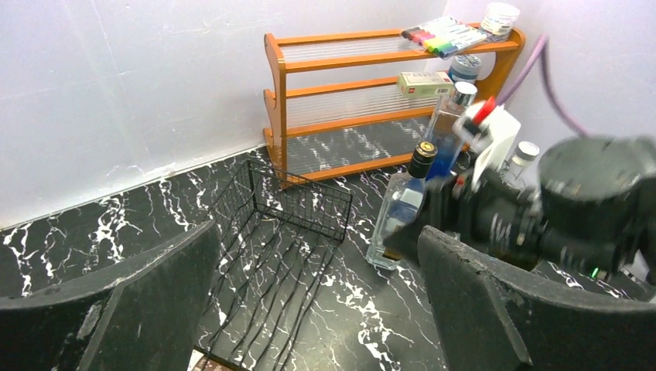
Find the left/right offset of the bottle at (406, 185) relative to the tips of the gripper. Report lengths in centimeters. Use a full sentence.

To line the gripper up with the bottle at (406, 185), it needs to move 12.5 centimetres right.

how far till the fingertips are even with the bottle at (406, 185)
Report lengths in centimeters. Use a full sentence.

Along the gripper's pointing direction, the bottle at (406, 185) lies ahead of the fingertips by 23.2 centimetres.

